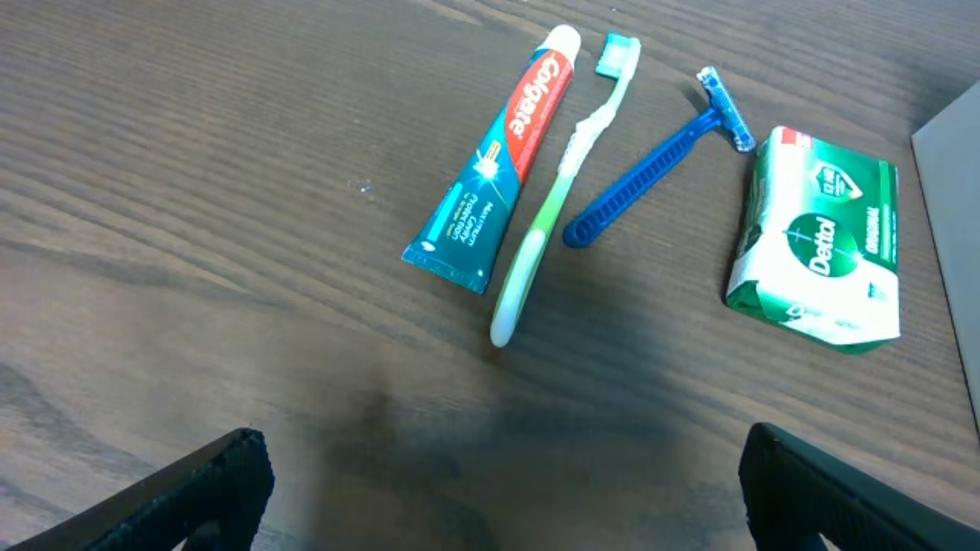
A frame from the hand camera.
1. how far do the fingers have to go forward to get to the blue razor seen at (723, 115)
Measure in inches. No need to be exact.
7 inches.
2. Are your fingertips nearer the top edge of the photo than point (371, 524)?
Yes.
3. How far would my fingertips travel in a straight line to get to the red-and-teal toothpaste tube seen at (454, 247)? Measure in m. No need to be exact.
0.11 metres.
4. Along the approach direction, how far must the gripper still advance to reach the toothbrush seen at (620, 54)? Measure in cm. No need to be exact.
21 centimetres.
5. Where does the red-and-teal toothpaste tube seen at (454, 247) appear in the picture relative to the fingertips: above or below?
Above.
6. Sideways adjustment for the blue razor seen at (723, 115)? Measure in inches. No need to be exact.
4 inches right.
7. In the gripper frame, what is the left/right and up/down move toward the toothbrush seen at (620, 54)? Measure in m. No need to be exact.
0.07 metres right, then 0.06 metres up.
